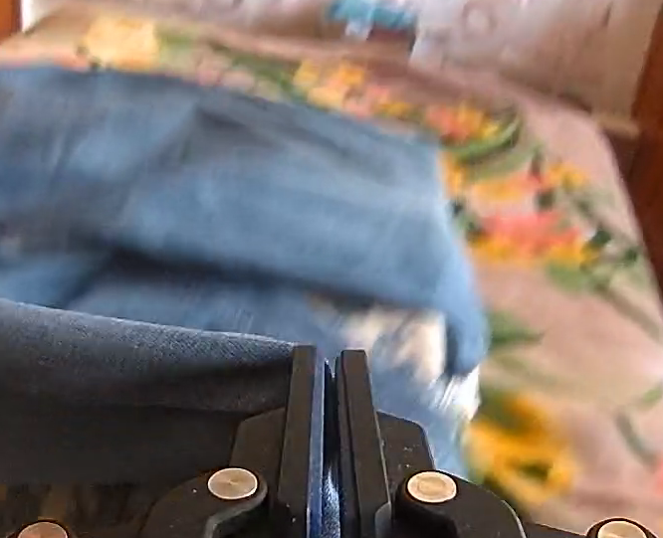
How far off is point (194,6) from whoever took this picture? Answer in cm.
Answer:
Its depth is about 211 cm.
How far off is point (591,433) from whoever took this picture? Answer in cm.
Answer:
Its depth is about 63 cm.
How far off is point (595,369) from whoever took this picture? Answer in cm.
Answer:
Its depth is about 72 cm.
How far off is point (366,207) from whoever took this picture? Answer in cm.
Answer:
Its depth is about 40 cm.
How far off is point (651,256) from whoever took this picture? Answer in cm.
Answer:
Its depth is about 179 cm.
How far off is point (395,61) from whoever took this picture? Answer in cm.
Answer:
Its depth is about 147 cm.
